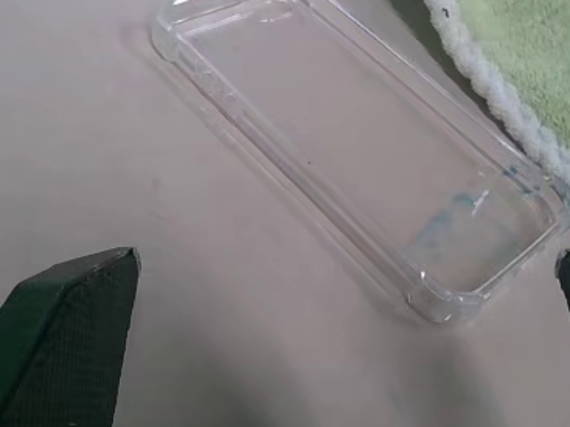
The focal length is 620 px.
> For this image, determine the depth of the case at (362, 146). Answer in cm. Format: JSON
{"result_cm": 16.6}
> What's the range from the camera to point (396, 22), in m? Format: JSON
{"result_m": 0.202}
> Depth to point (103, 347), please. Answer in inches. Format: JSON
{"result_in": 3.3}
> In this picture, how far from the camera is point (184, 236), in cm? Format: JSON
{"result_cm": 13.4}
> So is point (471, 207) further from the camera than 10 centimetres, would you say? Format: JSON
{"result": true}
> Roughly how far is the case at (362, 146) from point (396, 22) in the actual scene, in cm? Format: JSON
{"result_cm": 5.9}
